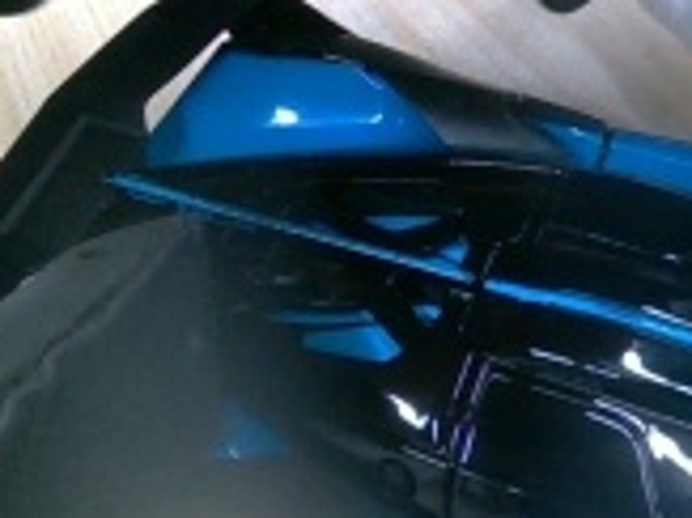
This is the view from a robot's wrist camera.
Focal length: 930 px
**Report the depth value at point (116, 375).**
3.0 inches.

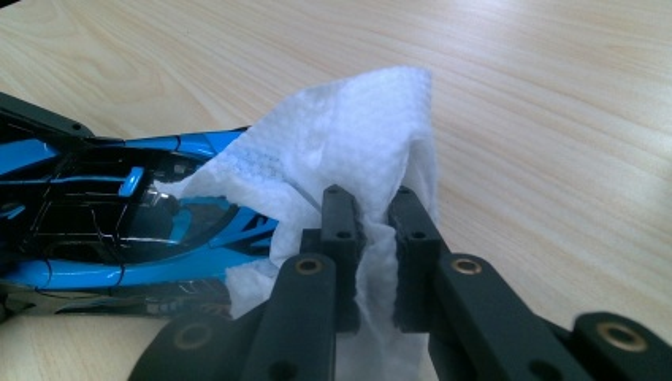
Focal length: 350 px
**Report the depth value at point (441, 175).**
5.5 inches.

